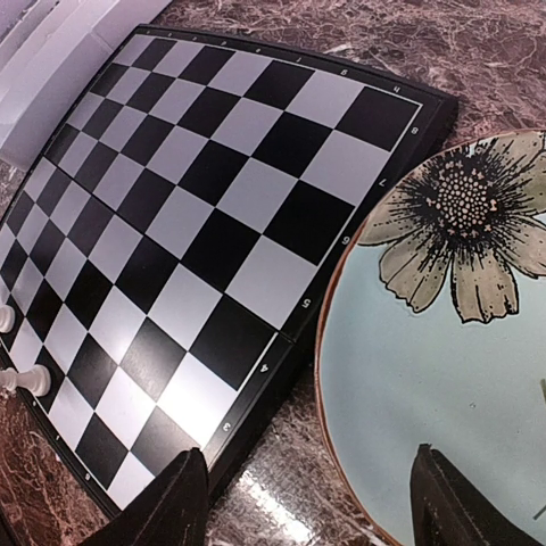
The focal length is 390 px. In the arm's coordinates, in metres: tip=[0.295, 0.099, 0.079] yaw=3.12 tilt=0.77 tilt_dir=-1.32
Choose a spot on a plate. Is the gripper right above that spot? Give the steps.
Plate: at (502, 315)
Where the gripper would land: (343, 444)
Error right in the picture: about 0.066 m
Error up in the picture: about 0.049 m
Picture right, in the arm's axes = (cos(yaw), sin(yaw)) = (cos(3.12), sin(3.12)) = (-1.000, 0.022)
Picture up, in the arm's axes = (-sin(yaw), cos(yaw)) = (-0.022, -1.000)
Move = error right * picture right + error up * picture up = 0.066 * (-1.000, 0.022) + 0.049 * (-0.022, -1.000) = (-0.067, -0.048) m
Target = tip + move = (0.295, 0.099) + (-0.067, -0.048) = (0.228, 0.051) m
Distance to move = sqrt((-0.067)^2 + (-0.048)^2) = 0.082 m
Lined up (within 0.02 m)? 0.082 >= 0.02, so no
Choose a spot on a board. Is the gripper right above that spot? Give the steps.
Board: at (175, 232)
Where the gripper would land: (343, 444)
Error right in the picture: about -0.086 m
Error up in the picture: about 0.099 m
Picture right, in the arm's axes = (cos(yaw), sin(yaw)) = (cos(3.12), sin(3.12)) = (-1.000, 0.022)
Picture up, in the arm's axes = (-sin(yaw), cos(yaw)) = (-0.022, -1.000)
Move = error right * picture right + error up * picture up = -0.086 * (-1.000, 0.022) + 0.099 * (-0.022, -1.000) = (0.084, -0.101) m
Target = tip + move = (0.295, 0.099) + (0.084, -0.101) = (0.379, -0.002) m
Distance to move = sqrt(0.084^2 + (-0.101)^2) = 0.131 m
Lined up (within 0.02 m)? 0.131 >= 0.02, so no
